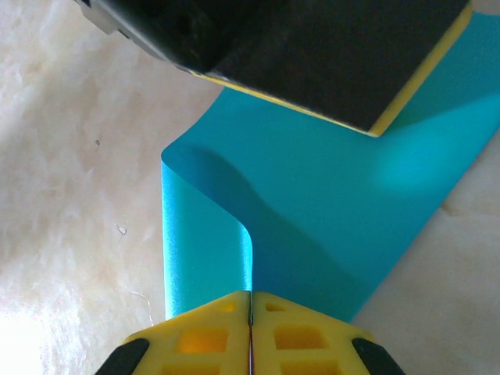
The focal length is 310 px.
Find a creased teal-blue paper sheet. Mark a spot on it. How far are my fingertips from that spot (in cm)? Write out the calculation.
Where the fingertips would meet: at (252, 306), depth ≈ 9.3 cm
Creased teal-blue paper sheet: at (298, 207), depth ≈ 10.9 cm
Ahead = object depth - fingertip depth = 10.9 - 9.3 = 1.6 cm
Right of the fingertips ≈ 1.6 cm
Down from the fingertips ≈ -2.9 cm
Straight-line distance = √(ahead² + right² + down²) = √(1.6² + 1.6² + (-2.9)²) = 3.7 cm
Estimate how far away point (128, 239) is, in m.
0.145
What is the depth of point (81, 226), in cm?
16.2
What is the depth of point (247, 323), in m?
0.071
